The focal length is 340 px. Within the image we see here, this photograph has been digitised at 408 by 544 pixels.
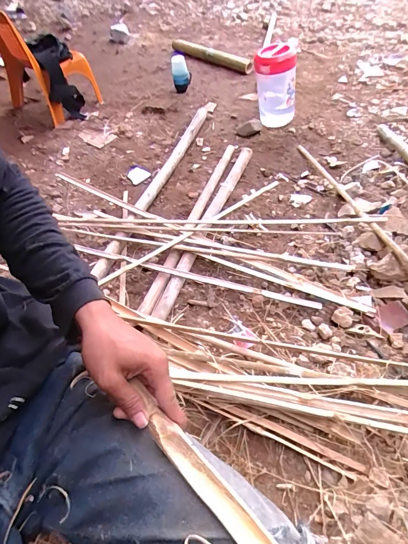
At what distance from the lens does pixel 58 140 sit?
1455 mm

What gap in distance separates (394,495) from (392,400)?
0.17 m

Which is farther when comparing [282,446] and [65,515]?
[282,446]

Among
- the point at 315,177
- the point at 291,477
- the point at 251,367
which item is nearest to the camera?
the point at 291,477

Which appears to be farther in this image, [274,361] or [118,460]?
[274,361]

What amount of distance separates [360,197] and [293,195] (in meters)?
0.20

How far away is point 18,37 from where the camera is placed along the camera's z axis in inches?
55.27

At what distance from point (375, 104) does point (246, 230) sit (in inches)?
38.90

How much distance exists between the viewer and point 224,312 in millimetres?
877

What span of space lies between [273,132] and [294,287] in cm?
82.9

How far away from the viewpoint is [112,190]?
1.23 metres

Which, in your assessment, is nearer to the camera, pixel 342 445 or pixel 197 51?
pixel 342 445

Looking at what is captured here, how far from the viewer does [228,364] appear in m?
0.74

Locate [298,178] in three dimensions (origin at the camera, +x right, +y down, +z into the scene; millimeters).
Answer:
(333, -329, 1203)

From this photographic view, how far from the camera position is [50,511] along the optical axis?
363mm

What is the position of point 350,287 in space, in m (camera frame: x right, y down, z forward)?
(0.373, 0.040, 0.867)

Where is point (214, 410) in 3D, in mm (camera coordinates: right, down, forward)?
(22, 284, 700)

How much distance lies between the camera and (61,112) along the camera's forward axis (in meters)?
1.59

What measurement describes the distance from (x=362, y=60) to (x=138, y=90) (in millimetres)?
1220

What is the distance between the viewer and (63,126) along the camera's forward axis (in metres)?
1.57

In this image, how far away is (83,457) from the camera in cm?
36.7

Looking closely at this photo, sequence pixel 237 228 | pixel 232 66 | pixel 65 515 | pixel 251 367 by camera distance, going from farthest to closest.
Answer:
pixel 232 66, pixel 237 228, pixel 251 367, pixel 65 515

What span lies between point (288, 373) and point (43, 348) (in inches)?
18.69
